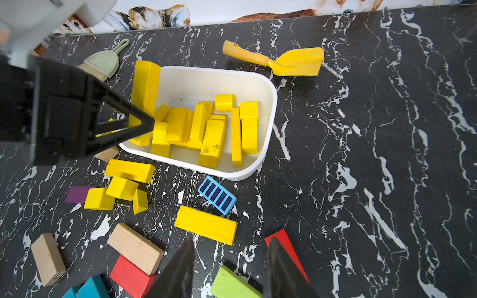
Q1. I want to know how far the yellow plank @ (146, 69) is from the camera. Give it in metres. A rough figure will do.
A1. Its depth is about 0.19 metres.

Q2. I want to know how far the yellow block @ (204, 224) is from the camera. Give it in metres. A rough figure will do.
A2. Its depth is about 0.24 metres.

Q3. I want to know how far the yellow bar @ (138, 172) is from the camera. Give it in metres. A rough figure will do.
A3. Its depth is about 0.29 metres.

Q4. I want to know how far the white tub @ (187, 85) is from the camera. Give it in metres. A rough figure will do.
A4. Its depth is about 0.33 metres.

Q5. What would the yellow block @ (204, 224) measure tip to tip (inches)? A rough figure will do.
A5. Somewhere around 4 inches.

